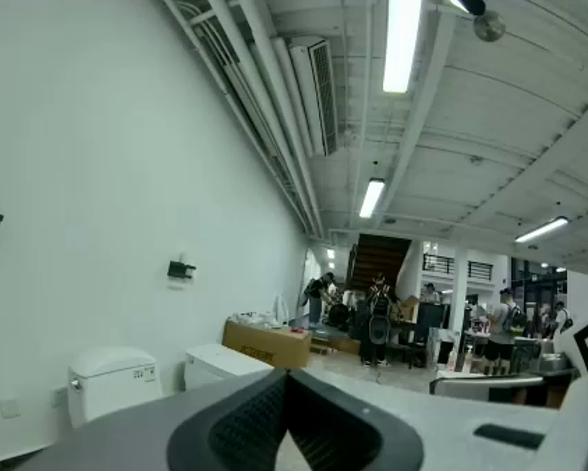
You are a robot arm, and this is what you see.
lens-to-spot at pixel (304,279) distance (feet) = 16
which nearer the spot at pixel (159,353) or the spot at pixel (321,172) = spot at pixel (159,353)
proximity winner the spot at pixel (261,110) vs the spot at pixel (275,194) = spot at pixel (261,110)
